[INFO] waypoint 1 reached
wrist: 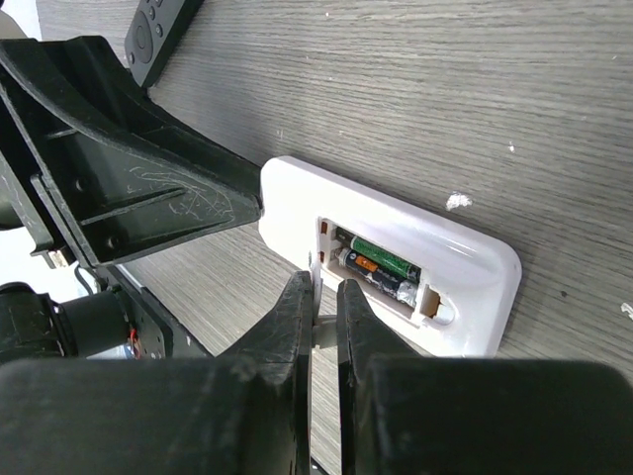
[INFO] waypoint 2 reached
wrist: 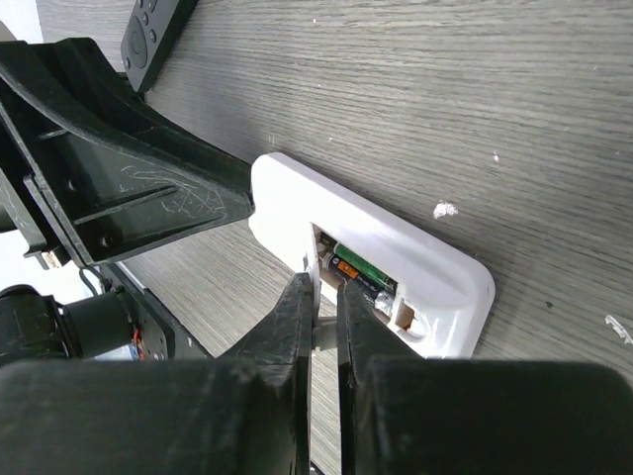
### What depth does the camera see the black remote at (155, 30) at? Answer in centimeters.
26.7

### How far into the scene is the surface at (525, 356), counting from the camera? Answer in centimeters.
14.1

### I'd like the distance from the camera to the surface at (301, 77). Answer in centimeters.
19.4

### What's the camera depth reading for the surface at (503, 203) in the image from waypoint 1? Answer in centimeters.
14.0

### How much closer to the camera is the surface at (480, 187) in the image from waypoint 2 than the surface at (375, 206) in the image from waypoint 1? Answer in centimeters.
2.6

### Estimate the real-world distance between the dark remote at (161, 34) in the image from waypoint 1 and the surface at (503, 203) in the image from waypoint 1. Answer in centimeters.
23.5

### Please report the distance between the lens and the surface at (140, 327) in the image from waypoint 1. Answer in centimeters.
45.0

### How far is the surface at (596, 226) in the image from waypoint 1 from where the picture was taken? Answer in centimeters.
12.0

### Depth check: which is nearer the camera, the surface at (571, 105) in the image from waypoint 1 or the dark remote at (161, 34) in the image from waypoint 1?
surface at (571, 105) in the image from waypoint 1

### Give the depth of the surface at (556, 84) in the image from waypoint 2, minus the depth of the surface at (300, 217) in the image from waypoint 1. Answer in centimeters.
-7.9

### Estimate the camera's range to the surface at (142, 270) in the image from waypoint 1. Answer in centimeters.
44.1

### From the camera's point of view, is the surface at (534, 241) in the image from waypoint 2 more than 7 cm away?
yes

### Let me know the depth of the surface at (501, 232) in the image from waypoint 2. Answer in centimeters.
13.8

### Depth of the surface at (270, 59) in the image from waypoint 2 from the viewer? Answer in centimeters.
20.8

